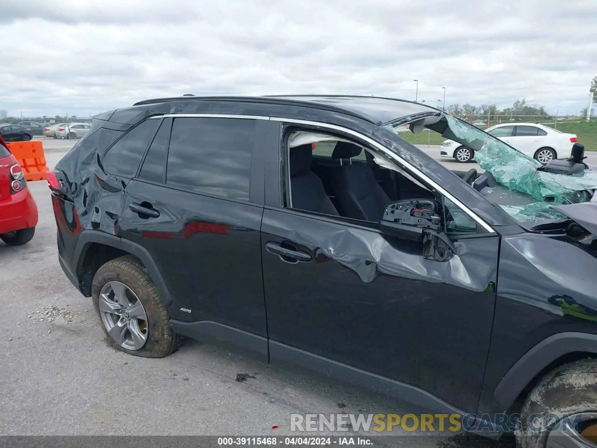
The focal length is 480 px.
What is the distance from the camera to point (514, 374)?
2.09 meters

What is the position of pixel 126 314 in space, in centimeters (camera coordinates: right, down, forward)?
(-126, 66, 349)

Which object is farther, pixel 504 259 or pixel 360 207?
pixel 360 207

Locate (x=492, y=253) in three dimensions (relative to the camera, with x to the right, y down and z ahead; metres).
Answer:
(0.87, 0.13, 2.12)

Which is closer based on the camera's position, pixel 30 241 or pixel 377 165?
pixel 377 165

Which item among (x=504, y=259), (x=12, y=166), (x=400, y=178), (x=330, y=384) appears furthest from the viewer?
(x=12, y=166)

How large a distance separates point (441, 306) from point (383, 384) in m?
0.56

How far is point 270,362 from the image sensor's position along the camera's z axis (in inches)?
114

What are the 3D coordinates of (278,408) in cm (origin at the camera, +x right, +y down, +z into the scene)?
(-12, 114, 296)

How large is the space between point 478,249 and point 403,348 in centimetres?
61

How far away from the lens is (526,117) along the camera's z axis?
102 ft

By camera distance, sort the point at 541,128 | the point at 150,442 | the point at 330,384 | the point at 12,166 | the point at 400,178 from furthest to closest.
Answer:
the point at 541,128 → the point at 12,166 → the point at 400,178 → the point at 330,384 → the point at 150,442

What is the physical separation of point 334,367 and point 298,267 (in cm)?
59

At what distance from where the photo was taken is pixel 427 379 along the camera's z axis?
92.1 inches

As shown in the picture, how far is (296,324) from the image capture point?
266 cm

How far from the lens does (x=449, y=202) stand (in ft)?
7.48

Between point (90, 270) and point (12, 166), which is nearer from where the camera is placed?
point (90, 270)

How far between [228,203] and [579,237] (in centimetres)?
183

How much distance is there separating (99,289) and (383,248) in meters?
2.27

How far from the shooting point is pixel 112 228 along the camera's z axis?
3318 millimetres

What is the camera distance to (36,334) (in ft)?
12.8

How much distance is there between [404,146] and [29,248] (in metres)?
5.60

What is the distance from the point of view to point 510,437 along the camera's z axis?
2.58 meters
